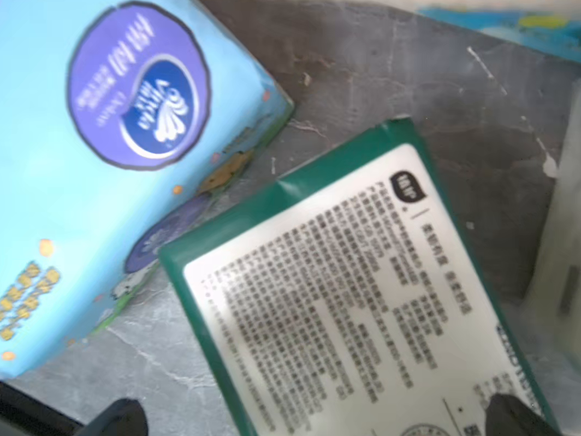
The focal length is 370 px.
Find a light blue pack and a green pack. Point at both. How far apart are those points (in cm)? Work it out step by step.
Light blue pack: pixel (84, 108), depth ~ 11.5 cm
Green pack: pixel (353, 336), depth ~ 10.3 cm
Difference across the image ~ 10.4 cm
Depth difference = 11.5 - 10.3 = 1.2 cm
Straight-line distance = sqrt(difference across the image**2 + depth difference**2) = sqrt(10.4**2 + 1.2**2) = 10.5 cm
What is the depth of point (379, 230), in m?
0.102
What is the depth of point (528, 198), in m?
0.150
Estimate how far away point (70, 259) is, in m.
0.122
